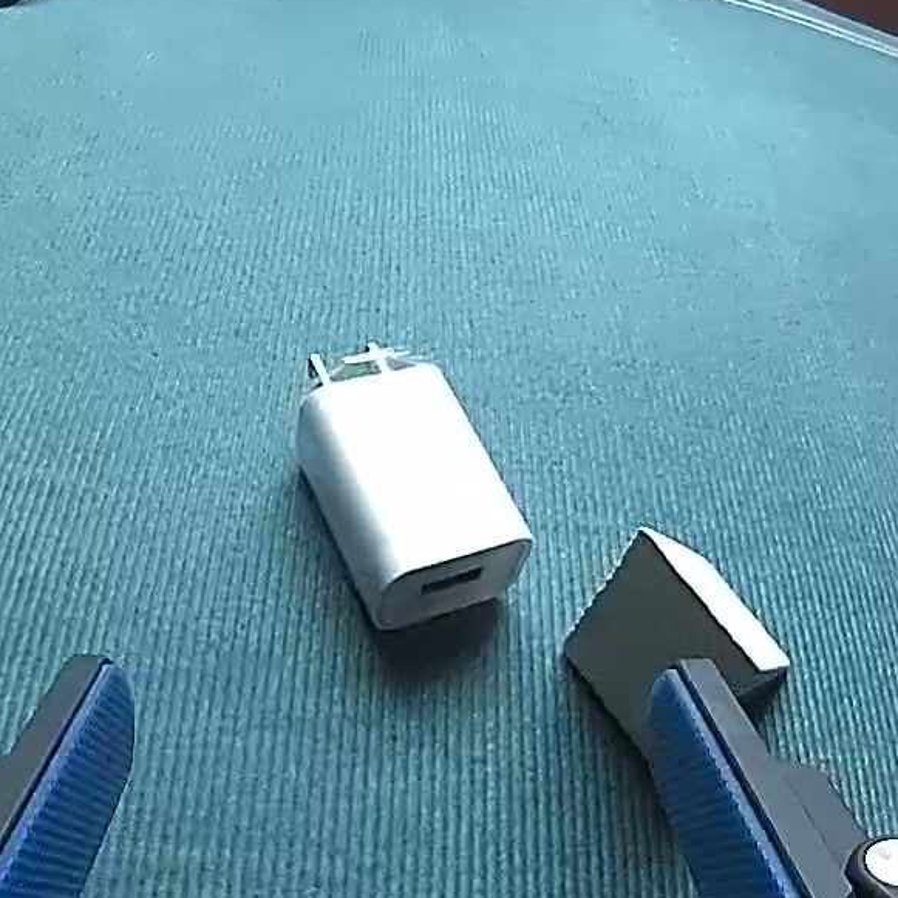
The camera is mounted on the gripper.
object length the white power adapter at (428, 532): 52 millimetres
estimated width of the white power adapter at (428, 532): 30 millimetres
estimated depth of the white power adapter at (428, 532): 158 millimetres
